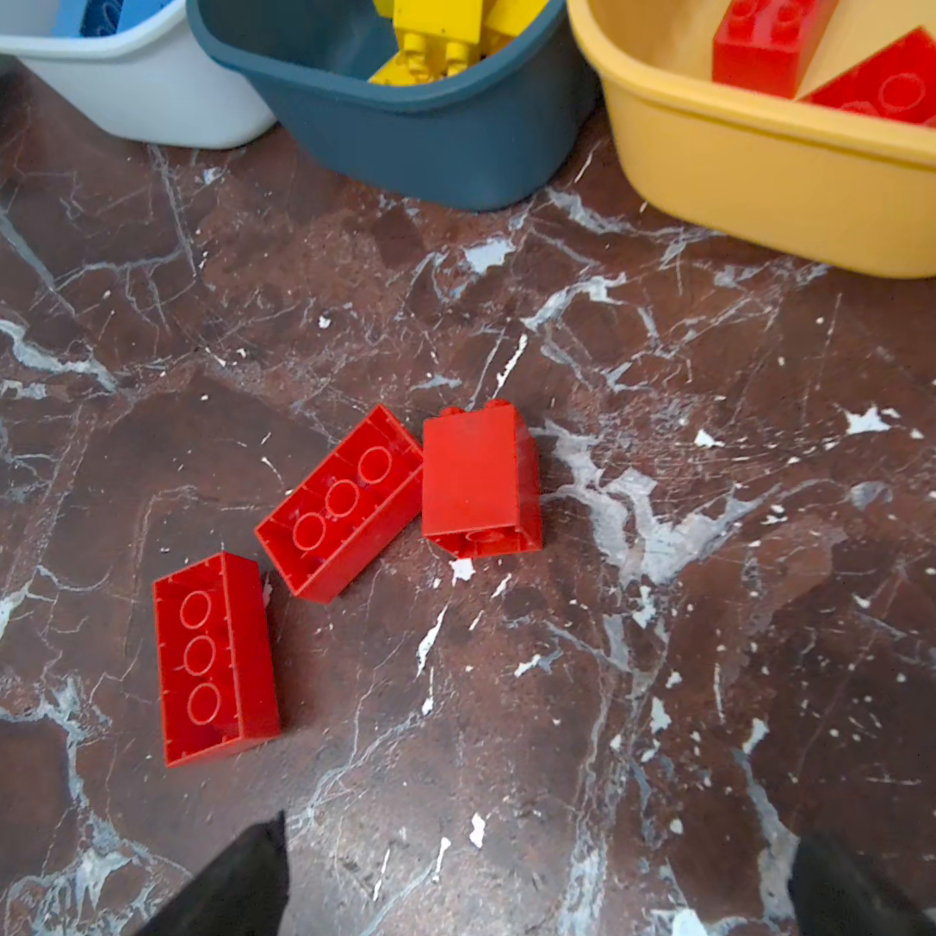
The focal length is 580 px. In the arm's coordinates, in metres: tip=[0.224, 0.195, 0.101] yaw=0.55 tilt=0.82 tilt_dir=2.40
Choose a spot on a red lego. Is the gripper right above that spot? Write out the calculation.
Red lego: at (355, 500)
Where the gripper would land: (608, 789)
Gap right in the image ≈ -0.081 m
Gap up in the image ≈ 0.088 m
Image right, in the arm's axes = (cos(yaw), sin(yaw)) = (cos(0.55), sin(0.55)) = (0.853, 0.523)
Image up, in the arm's axes = (-sin(yaw), cos(yaw)) = (-0.523, 0.853)
Move = gap right × image right + gap up × image up = -0.081 × (0.853, 0.523) + 0.088 × (-0.523, 0.853) = (-0.115, 0.033) m
New position = tip + move = (0.224, 0.195) + (-0.115, 0.033) = (0.109, 0.228) m
Distance to move = √((-0.115)² + 0.033²) = 0.120 m
Lined up (within 0.02 m)? 0.120 ≥ 0.02, so no
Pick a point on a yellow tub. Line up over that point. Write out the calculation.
Yellow tub: at (871, 195)
Where the gripper would land: (608, 789)
Gap right in the image ≈ 0.086 m
Gap up in the image ≈ 0.146 m
Image right, in the arm's axes = (cos(yaw), sin(yaw)) = (cos(0.55), sin(0.55)) = (0.853, 0.523)
Image up, in the arm's axes = (-sin(yaw), cos(yaw)) = (-0.523, 0.853)
Move = gap right × image right + gap up × image up = 0.086 × (0.853, 0.523) + 0.146 × (-0.523, 0.853) = (-0.003, 0.170) m
New position = tip + move = (0.224, 0.195) + (-0.003, 0.170) = (0.221, 0.365) m
Distance to move = √((-0.003)² + 0.170²) = 0.170 m
Lined up already (within 0.02 m)? 0.170 ≥ 0.02, so no
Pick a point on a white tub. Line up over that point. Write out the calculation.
White tub: at (142, 80)
Where the gripper would land: (608, 789)
Gap right in the image ≈ -0.184 m
Gap up in the image ≈ 0.270 m
Image right, in the arm's axes = (cos(yaw), sin(yaw)) = (cos(0.55), sin(0.55)) = (0.853, 0.523)
Image up, in the arm's axes = (-sin(yaw), cos(yaw)) = (-0.523, 0.853)
Move = gap right × image right + gap up × image up = -0.184 × (0.853, 0.523) + 0.270 × (-0.523, 0.853) = (-0.298, 0.134) m
New position = tip + move = (0.224, 0.195) + (-0.298, 0.134) = (-0.074, 0.329) m
Distance to move = √((-0.298)² + 0.134²) = 0.327 m
Lined up already (within 0.02 m)? 0.327 ≥ 0.02, so no
